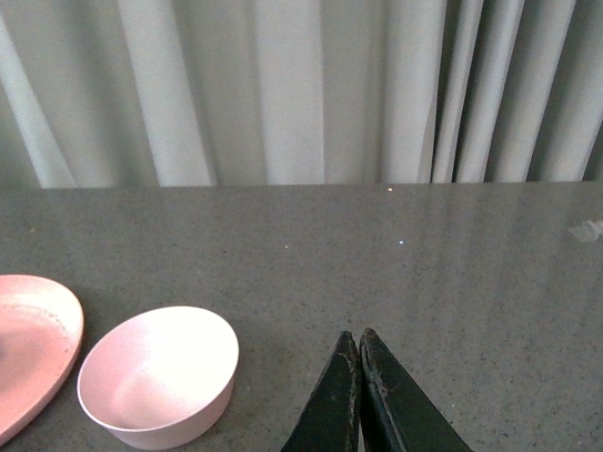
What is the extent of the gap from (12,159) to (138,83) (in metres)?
0.27

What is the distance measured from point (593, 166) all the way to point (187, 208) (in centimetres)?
62.7

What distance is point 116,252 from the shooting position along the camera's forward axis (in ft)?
1.79

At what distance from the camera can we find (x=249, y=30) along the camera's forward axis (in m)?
0.60

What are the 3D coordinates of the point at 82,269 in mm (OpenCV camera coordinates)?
(-253, 51, 520)

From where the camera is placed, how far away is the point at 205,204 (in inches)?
25.25

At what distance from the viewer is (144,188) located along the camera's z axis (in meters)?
0.69

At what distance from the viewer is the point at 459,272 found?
49.1 centimetres

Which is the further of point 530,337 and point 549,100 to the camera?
point 549,100

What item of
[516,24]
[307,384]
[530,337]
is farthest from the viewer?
[516,24]

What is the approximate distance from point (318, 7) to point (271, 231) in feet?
0.94

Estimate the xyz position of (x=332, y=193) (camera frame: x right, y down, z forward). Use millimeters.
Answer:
(47, -48, 668)

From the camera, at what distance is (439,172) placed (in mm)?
673

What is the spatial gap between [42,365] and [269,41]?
0.45m

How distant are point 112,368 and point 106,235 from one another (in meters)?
0.26

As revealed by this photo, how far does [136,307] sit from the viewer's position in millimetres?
458

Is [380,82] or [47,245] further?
[380,82]

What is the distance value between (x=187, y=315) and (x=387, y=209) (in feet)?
1.11

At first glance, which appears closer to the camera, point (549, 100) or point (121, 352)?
point (121, 352)

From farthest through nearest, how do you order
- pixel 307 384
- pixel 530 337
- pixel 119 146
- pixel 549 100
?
pixel 119 146 → pixel 549 100 → pixel 530 337 → pixel 307 384

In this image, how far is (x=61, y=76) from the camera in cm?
62.1

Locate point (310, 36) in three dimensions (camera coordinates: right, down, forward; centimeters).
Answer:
(1.2, -24.5, 57.8)

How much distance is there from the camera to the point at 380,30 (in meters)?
0.58
